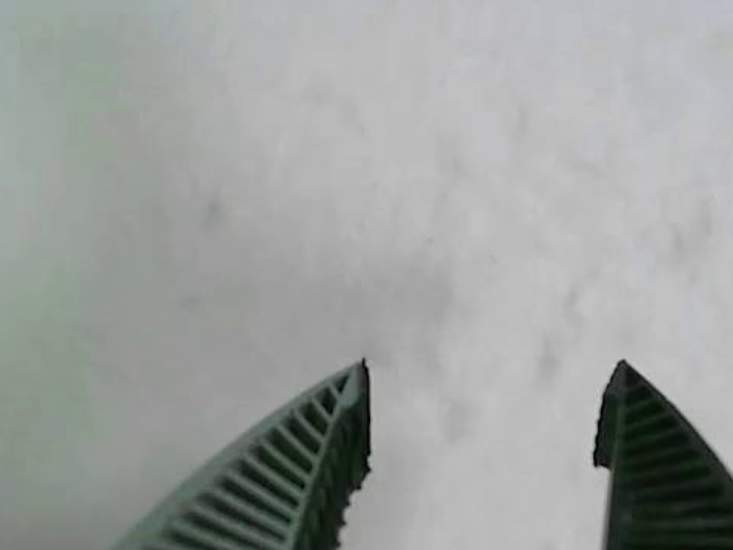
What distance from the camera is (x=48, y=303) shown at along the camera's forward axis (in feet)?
0.63

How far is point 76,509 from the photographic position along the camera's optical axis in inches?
7.12

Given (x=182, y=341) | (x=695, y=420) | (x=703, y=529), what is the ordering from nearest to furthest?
1. (x=703, y=529)
2. (x=695, y=420)
3. (x=182, y=341)

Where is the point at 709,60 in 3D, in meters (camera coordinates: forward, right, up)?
(0.178, 0.091, 0.057)

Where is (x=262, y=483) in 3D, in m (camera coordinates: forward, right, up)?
(0.099, -0.014, -0.029)

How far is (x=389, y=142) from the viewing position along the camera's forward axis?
187 mm

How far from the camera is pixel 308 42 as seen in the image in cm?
19.6

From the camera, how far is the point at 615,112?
179 millimetres

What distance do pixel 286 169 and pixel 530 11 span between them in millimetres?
80

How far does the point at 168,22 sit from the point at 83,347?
9.5 cm

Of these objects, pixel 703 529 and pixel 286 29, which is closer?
pixel 703 529

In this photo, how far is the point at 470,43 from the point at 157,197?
0.10 metres

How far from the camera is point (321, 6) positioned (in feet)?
0.65

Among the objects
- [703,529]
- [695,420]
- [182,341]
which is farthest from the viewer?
[182,341]

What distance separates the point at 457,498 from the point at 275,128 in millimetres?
108

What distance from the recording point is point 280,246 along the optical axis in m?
0.19

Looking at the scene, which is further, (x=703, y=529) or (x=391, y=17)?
(x=391, y=17)

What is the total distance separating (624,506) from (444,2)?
5.73 inches

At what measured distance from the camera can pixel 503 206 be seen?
179 millimetres

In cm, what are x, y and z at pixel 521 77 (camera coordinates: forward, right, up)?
(18.5, 4.2, 5.4)

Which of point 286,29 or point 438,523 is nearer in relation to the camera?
point 438,523

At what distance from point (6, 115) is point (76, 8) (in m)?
0.04

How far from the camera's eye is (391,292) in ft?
0.59
